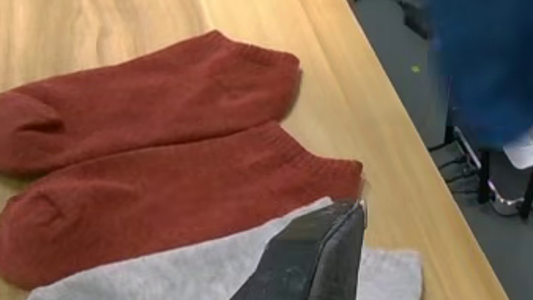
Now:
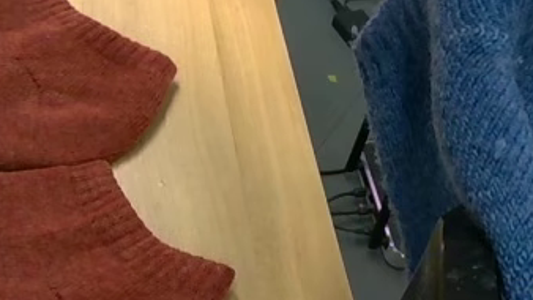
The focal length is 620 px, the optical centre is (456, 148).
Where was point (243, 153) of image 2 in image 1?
[351, 101]
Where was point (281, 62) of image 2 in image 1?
[362, 41]
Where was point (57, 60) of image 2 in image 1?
[230, 71]
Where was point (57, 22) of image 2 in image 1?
[224, 50]
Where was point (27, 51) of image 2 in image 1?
[213, 70]
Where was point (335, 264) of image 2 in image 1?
[422, 152]
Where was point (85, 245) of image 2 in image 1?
[277, 165]
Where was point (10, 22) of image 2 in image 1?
[198, 57]
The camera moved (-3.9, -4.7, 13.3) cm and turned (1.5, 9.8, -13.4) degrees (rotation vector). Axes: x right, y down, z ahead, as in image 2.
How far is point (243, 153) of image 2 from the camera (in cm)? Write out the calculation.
In image 1: (351, 101)
Lens distortion: small
With the camera's turn undone = (351, 101) rotated by (-1.5, -9.8, 13.4) degrees = (252, 79)
Disparity in y = 79 - 153 = -74 px
Pixels from centre = 79 - 148 = -69 px
Depth = (focal length * move down - pixels from centre * move ahead) / disparity = (620 * (-4.7) - (-69) * 13.3) / (-74) = (-2914 - (-917.7)) / (-74) = -1996.3 / (-74) = 27.0 cm
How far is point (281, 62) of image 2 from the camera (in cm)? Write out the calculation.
In image 1: (362, 41)
Lens distortion: small
With the camera's turn undone = (362, 41) rotated by (-1.5, -9.8, 13.4) degrees = (278, 22)
Disparity in y = 22 - 62 = -40 px
Pixels from centre = 22 - 148 = -126 px
Depth = (focal length * move down - pixels from centre * move ahead) / disparity = (620 * (-4.7) - (-126) * 13.3) / (-40) = (-2914 - (-1675.8)) / (-40) = -1238.2 / (-40) = 31.0 cm
